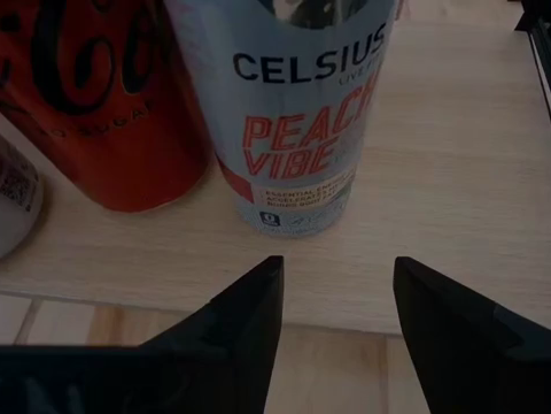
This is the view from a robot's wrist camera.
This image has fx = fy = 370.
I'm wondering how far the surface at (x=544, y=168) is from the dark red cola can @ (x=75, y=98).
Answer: 20.9 centimeters
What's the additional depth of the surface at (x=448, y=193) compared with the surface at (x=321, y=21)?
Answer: 10.4 centimeters
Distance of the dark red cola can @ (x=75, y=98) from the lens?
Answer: 11.3 centimeters
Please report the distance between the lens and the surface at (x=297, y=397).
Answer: 26.8 centimeters
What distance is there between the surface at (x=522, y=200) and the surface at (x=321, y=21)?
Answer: 15.4 centimeters
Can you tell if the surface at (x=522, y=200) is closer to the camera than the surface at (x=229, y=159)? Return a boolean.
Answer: False
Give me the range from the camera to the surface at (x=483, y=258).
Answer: 16.0 centimeters
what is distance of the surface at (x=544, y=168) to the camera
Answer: 18.0 centimeters
